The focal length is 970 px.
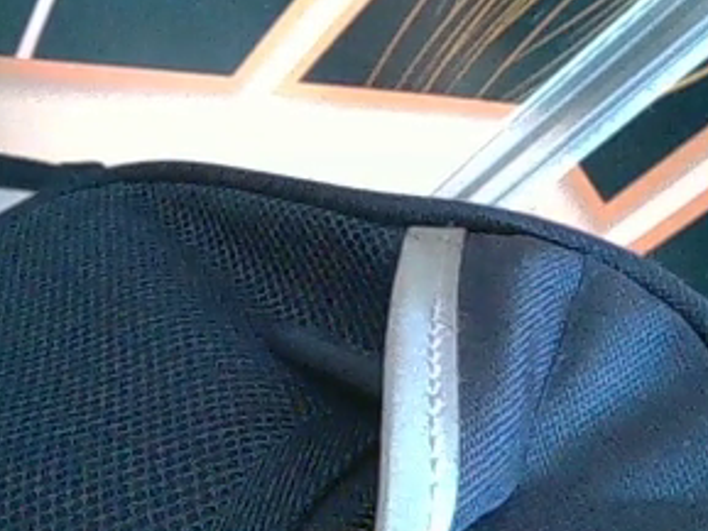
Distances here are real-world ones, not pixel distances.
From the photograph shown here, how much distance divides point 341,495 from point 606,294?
0.162 ft

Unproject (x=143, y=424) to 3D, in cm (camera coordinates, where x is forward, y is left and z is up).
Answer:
(13.6, 3.0, -2.3)

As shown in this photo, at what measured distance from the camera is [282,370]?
0.465 ft

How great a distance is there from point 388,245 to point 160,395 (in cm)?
4.0

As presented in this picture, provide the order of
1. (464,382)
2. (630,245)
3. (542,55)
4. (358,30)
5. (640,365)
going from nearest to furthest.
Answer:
(464,382), (640,365), (358,30), (542,55), (630,245)

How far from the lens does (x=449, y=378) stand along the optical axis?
0.12 meters

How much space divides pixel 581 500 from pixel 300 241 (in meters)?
0.06

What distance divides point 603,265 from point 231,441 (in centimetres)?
6.2

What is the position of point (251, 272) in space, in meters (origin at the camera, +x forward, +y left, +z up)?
(0.151, 0.016, -0.001)

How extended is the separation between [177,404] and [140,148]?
34.0 centimetres

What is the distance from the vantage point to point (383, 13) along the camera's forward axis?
1.523 feet

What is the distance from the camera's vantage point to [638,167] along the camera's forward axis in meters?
0.63

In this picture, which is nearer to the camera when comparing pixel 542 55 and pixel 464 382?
pixel 464 382

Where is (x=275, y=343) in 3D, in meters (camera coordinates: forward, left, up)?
(0.143, 0.012, -0.012)

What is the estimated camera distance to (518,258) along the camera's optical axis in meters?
0.14

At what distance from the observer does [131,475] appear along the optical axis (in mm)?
132

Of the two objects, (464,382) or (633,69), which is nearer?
(464,382)

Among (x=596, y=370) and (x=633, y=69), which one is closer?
(x=596, y=370)

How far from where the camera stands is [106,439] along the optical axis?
13.6 cm

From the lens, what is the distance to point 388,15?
469 mm

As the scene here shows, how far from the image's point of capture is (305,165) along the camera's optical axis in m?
0.56

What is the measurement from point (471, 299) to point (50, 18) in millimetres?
279

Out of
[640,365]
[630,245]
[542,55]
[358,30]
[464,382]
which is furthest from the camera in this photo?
[630,245]
